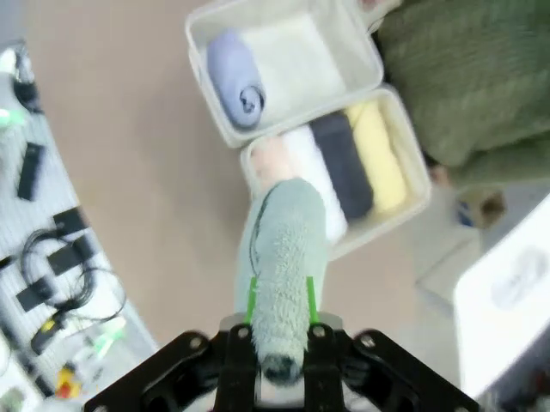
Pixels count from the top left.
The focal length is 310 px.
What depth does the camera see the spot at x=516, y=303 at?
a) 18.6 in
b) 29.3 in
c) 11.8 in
b) 29.3 in
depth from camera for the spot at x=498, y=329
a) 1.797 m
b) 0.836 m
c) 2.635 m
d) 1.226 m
b) 0.836 m
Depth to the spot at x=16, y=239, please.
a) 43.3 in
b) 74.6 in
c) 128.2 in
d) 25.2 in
d) 25.2 in
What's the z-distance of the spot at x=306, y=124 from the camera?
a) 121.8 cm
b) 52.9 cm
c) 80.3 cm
b) 52.9 cm
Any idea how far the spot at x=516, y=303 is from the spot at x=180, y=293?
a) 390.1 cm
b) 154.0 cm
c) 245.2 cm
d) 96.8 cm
d) 96.8 cm
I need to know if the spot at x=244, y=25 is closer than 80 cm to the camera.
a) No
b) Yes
b) Yes
